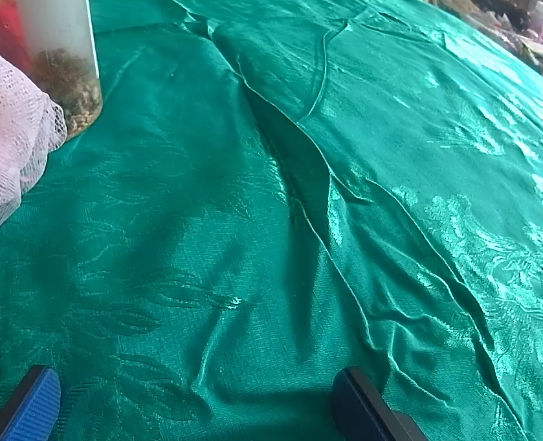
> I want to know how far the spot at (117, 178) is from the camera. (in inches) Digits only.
6.7
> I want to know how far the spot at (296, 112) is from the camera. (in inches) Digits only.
8.9
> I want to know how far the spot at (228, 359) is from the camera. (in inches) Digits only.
4.7
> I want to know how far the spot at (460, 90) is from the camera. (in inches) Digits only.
11.8
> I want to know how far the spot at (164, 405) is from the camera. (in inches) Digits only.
4.1
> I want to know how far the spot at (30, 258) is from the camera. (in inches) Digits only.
5.2
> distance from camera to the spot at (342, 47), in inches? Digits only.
12.5
